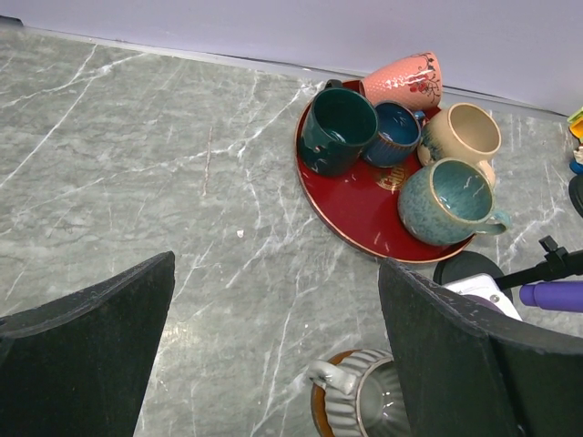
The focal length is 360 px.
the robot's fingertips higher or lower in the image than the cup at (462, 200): lower
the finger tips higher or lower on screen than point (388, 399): higher
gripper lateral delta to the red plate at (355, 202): 9 cm right
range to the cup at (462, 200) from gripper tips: 41 cm
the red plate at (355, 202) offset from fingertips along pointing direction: 25 cm
